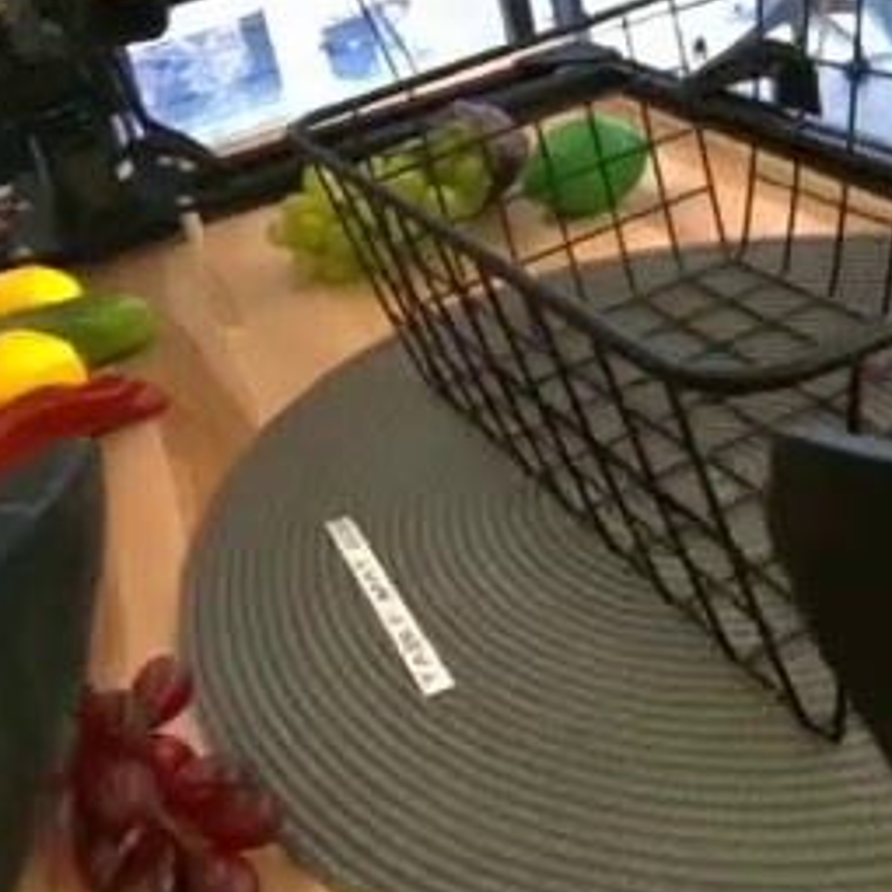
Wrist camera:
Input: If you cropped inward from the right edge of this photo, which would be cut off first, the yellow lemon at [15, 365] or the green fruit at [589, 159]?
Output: the green fruit
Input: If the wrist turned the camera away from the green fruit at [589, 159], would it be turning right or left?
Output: left
